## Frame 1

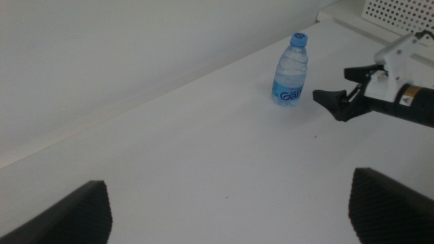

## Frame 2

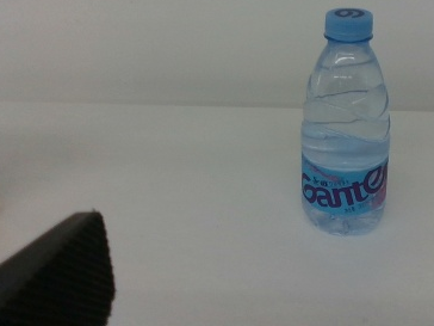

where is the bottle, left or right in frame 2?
Right.
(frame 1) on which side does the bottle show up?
Right.
